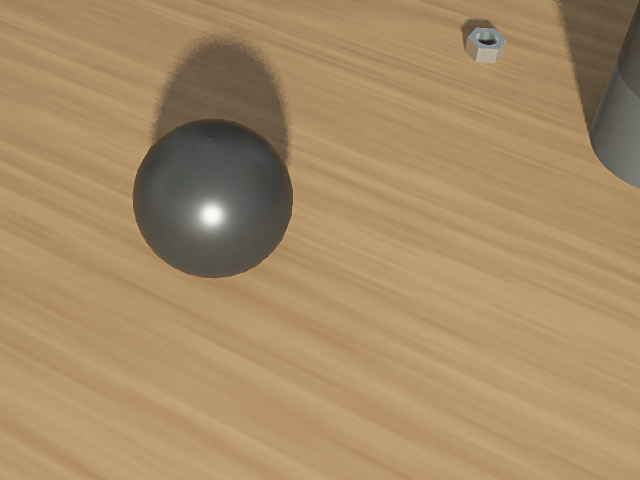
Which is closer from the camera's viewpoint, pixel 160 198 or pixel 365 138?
pixel 160 198

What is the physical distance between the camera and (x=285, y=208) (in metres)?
0.29

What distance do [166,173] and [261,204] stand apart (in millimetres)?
33

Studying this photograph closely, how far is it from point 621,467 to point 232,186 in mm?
155

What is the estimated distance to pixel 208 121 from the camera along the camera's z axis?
0.29 metres

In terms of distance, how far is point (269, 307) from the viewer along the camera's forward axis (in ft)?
1.00

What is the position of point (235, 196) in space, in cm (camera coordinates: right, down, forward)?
(-2.8, -1.4, 27.2)

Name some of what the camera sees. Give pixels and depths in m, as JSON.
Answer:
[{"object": "ball", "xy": [212, 198], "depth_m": 0.270}]

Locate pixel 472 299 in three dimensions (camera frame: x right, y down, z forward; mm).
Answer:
(56, 22, 309)

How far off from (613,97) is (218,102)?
16.9 cm

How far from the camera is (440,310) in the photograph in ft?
1.00

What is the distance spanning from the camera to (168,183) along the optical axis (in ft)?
0.90

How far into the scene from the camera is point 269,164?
28.2 cm

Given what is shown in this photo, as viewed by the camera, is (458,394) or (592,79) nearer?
(458,394)

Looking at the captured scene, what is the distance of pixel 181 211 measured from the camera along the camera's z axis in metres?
0.27

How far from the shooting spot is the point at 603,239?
1.084 feet

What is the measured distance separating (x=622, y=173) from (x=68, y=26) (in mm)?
266

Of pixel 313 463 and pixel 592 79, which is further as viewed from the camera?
pixel 592 79
